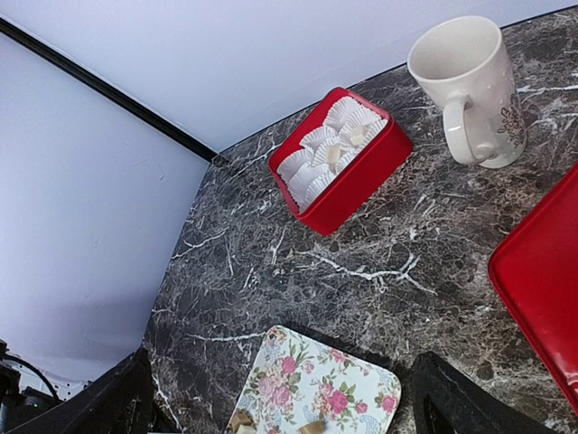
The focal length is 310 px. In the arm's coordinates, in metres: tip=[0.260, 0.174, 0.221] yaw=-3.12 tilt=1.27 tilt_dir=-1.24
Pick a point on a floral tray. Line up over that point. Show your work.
Floral tray: at (303, 382)
Going straight down, the gripper lands at: (454, 391)
Error right in the image ≈ -0.173 m
Error up in the image ≈ 0.045 m
Image right, in the arm's axes = (cos(yaw), sin(yaw)) = (cos(-3.12), sin(-3.12)) = (-1.000, -0.022)
Image up, in the arm's axes = (-sin(yaw), cos(yaw)) = (0.022, -1.000)
Move = error right × image right + error up × image up = -0.173 × (-1.000, -0.022) + 0.045 × (0.022, -1.000) = (0.174, -0.041) m
Target = tip + move = (0.260, 0.174) + (0.174, -0.041) = (0.434, 0.133) m
Distance to move = √(0.174² + (-0.041)²) = 0.179 m
Lined up to begin with (within 0.02 m)? 0.179 ≥ 0.02, so no
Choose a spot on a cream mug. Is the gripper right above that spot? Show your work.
Cream mug: at (461, 63)
Going straight down, the gripper lands at: (454, 391)
Error right in the image ≈ 0.138 m
Error up in the image ≈ 0.256 m
Image right, in the arm's axes = (cos(yaw), sin(yaw)) = (cos(-3.12), sin(-3.12)) = (-1.000, -0.022)
Image up, in the arm's axes = (-sin(yaw), cos(yaw)) = (0.022, -1.000)
Move = error right × image right + error up × image up = 0.138 × (-1.000, -0.022) + 0.256 × (0.022, -1.000) = (-0.132, -0.259) m
Target = tip + move = (0.260, 0.174) + (-0.132, -0.259) = (0.128, -0.085) m
Distance to move = √((-0.132)² + (-0.259)²) = 0.291 m
Lined up (within 0.02 m)? 0.291 ≥ 0.02, so no
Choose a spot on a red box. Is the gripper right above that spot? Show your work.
Red box: at (390, 148)
Going straight down, the gripper lands at: (454, 391)
Error right in the image ≈ 0.014 m (measured in the arm's xy plane; from this camera angle, the point appears left of the landing spot)
Error up in the image ≈ 0.280 m
Image right, in the arm's axes = (cos(yaw), sin(yaw)) = (cos(-3.12), sin(-3.12)) = (-1.000, -0.022)
Image up, in the arm's axes = (-sin(yaw), cos(yaw)) = (0.022, -1.000)
Move = error right × image right + error up × image up = 0.014 × (-1.000, -0.022) + 0.280 × (0.022, -1.000) = (-0.008, -0.280) m
Target = tip + move = (0.260, 0.174) + (-0.008, -0.280) = (0.252, -0.106) m
Distance to move = √((-0.008)² + (-0.280)²) = 0.280 m
Lined up (within 0.02 m)? 0.280 ≥ 0.02, so no
